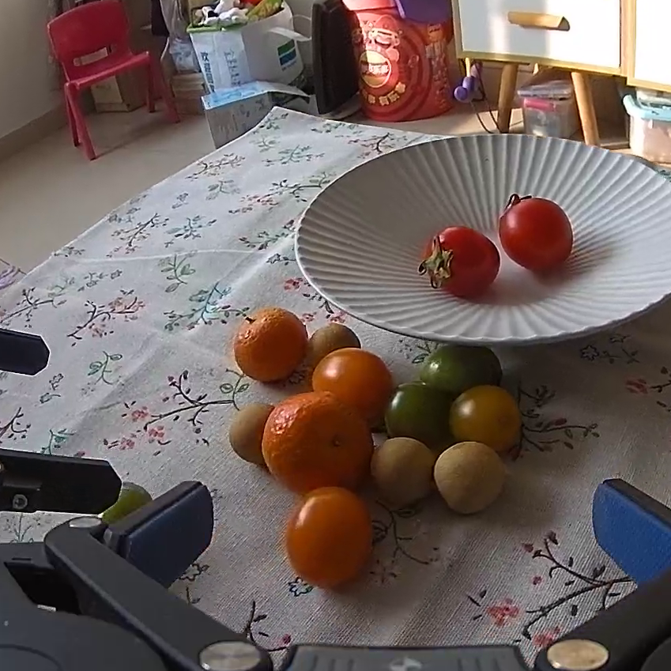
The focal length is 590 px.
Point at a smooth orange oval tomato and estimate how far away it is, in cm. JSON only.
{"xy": [329, 537], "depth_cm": 18.7}
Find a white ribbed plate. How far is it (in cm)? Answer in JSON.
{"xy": [360, 294], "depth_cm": 26.5}
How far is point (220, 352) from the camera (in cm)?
30.1
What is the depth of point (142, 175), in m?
1.42
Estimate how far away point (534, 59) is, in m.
1.10
